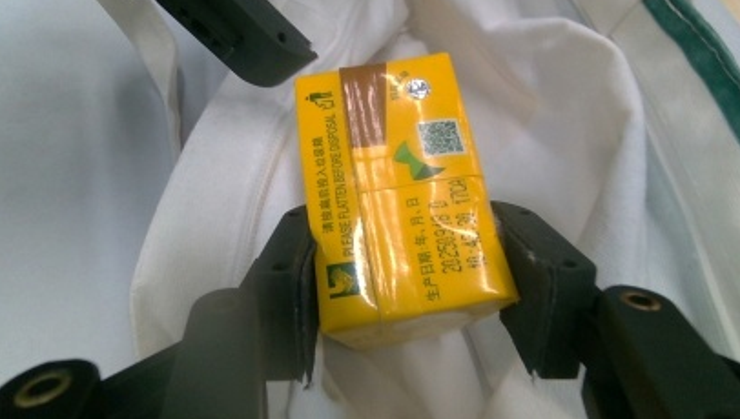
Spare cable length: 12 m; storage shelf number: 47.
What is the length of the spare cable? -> The spare cable is 12 m long.
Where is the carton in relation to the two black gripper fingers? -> The carton is between the two black gripper fingers.
What distance separates the surface at (529, 281) from the camera? -> ~6.8 centimeters
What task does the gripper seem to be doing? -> Gripping a small carton
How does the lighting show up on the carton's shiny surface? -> Bright glare reflects off parts of the carton's glossy surface.
